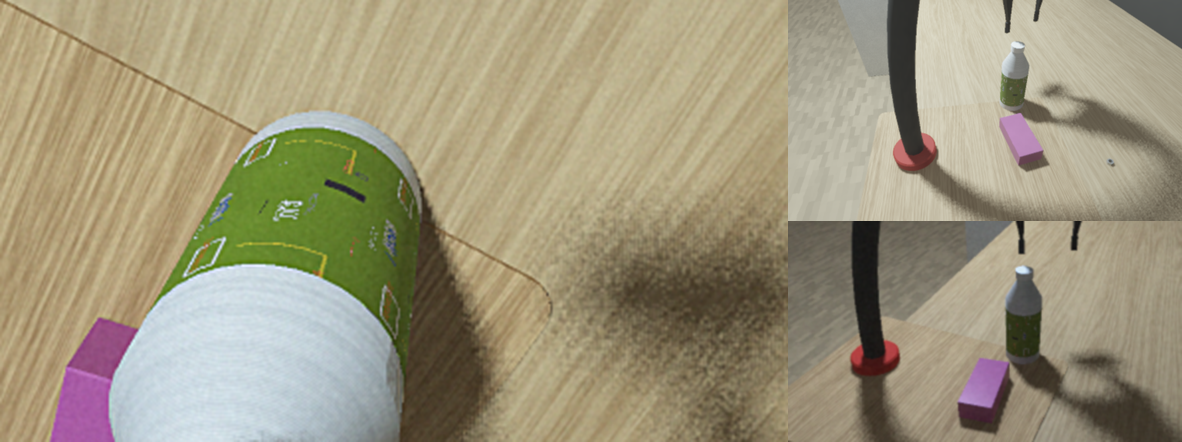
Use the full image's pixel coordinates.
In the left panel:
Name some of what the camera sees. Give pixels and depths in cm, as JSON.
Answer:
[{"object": "bottle", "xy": [272, 366], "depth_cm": 18.5}]

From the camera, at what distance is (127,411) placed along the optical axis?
0.192 meters

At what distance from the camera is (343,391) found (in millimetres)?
190

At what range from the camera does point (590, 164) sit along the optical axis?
30.5cm

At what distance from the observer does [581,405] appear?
1.137 feet

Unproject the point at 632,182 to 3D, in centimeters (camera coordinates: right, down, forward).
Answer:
(7.9, -1.3, 30.6)

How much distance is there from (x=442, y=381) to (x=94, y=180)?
14.0 centimetres

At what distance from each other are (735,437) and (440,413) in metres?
0.114

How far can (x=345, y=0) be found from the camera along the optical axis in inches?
11.32

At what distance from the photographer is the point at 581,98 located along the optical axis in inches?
11.62

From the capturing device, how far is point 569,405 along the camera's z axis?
1.138ft

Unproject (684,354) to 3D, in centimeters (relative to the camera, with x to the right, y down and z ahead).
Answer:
(10.6, 4.9, 33.4)

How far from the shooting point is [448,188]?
1.023 feet
